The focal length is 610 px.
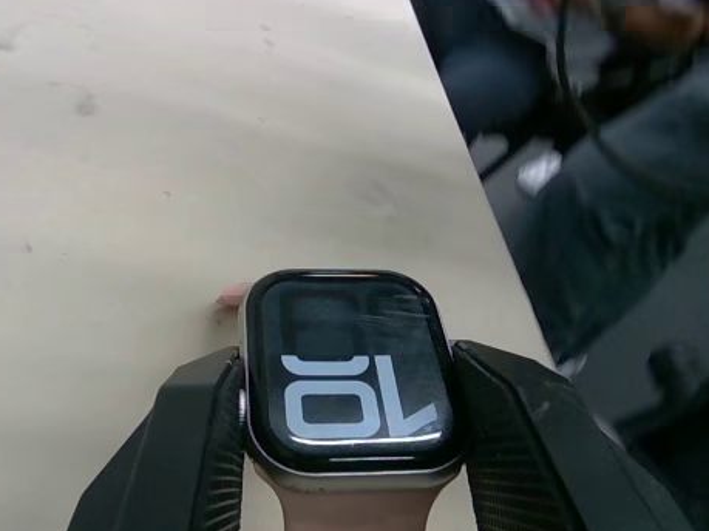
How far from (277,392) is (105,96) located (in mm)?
273

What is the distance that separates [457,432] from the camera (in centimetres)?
9.0

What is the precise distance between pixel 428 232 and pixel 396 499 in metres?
0.238

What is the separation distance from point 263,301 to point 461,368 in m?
0.034

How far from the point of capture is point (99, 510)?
60mm

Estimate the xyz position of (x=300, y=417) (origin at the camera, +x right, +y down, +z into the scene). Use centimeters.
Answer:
(-0.8, 2.2, 8.7)

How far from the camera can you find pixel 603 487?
0.062 metres

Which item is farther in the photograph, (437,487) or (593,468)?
(437,487)

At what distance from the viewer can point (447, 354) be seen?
0.101 meters

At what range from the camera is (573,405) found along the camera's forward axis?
7.5 cm

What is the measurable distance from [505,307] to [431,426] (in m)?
0.214

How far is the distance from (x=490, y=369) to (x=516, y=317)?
0.213 meters

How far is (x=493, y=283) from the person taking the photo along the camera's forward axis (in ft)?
1.003

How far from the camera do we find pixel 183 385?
0.263ft

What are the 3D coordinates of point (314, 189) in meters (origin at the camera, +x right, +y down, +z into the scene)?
(-0.021, -0.038, 0.312)

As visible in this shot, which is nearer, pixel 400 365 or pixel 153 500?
pixel 153 500

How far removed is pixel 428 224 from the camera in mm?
323

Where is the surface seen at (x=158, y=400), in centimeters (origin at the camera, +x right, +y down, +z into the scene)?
(-2.5, 1.7, 7.6)

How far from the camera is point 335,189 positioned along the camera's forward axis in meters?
0.318
